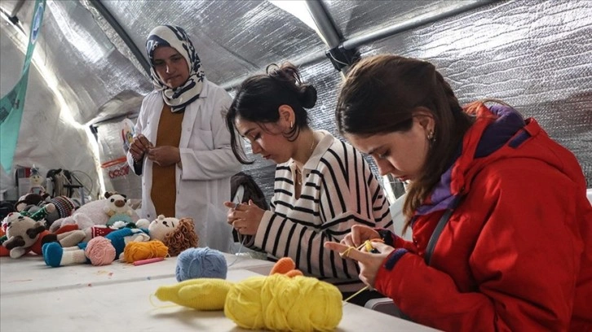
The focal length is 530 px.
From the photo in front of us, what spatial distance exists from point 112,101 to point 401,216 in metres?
3.03

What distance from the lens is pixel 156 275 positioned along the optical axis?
122cm

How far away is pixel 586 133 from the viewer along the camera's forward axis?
1.33 metres

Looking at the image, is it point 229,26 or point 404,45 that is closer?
point 404,45

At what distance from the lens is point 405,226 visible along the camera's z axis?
1013 mm

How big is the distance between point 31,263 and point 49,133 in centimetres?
353

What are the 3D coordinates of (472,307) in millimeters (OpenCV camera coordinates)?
(256, 205, 766)

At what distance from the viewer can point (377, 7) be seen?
5.81 feet

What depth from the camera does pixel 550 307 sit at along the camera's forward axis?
70 cm

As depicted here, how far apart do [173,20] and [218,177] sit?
1.31 meters

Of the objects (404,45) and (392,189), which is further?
(392,189)

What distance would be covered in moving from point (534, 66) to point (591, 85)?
16cm

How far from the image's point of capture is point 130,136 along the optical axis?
214 centimetres

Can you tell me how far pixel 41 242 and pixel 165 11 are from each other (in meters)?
1.67

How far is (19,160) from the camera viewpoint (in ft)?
14.8

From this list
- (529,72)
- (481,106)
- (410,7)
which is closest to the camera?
(481,106)

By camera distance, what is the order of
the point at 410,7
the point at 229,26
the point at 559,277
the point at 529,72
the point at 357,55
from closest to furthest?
the point at 559,277, the point at 529,72, the point at 410,7, the point at 357,55, the point at 229,26

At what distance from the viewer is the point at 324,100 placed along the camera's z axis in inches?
88.0

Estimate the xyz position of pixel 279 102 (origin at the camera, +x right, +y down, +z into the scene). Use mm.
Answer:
(-44, -165, 1381)

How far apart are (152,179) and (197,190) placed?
0.60 feet

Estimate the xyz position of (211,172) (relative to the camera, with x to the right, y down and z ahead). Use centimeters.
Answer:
(-31, 3, 197)

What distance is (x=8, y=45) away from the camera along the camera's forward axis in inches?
185

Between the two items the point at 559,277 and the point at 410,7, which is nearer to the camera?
the point at 559,277
